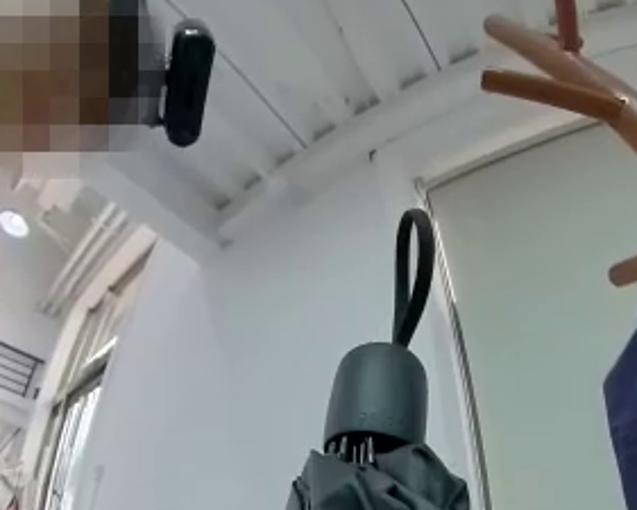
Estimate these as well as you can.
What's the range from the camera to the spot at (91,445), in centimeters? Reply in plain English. The camera sees the spot at (91,445) at a depth of 188.1 centimeters.
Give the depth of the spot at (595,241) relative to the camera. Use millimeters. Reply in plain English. From the viewpoint of this photo, the spot at (595,241) is 902 millimeters away.
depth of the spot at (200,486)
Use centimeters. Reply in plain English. Seen from the camera, the spot at (200,486) lies at a depth of 104.9 centimeters.
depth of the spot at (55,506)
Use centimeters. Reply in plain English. The distance from the camera to the spot at (55,506) is 275.5 centimeters.
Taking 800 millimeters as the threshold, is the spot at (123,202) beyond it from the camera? yes
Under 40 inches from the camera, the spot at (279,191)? no
